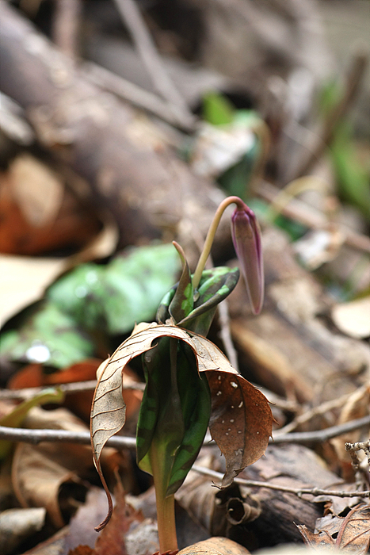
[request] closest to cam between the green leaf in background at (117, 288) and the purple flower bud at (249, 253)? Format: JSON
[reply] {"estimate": "purple flower bud"}
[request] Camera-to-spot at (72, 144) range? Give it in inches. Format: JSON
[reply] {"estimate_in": 14}
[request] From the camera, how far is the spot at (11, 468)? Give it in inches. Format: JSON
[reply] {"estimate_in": 8}
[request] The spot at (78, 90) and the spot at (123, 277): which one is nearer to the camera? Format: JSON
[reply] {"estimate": "spot at (123, 277)"}
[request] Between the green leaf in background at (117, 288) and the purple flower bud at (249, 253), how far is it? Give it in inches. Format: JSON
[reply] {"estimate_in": 4}
